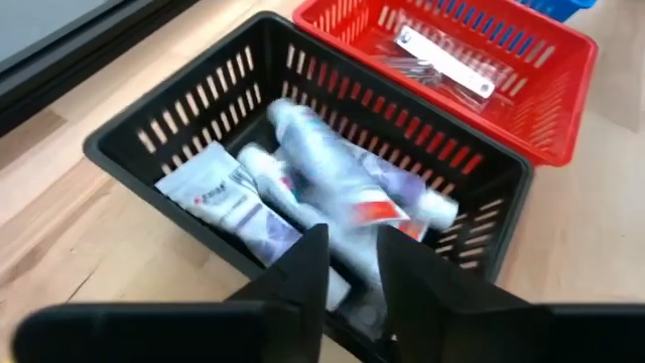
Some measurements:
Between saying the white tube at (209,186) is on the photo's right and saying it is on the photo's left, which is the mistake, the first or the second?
the first

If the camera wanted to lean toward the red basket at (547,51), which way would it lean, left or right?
right

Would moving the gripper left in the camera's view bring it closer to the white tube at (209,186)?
yes

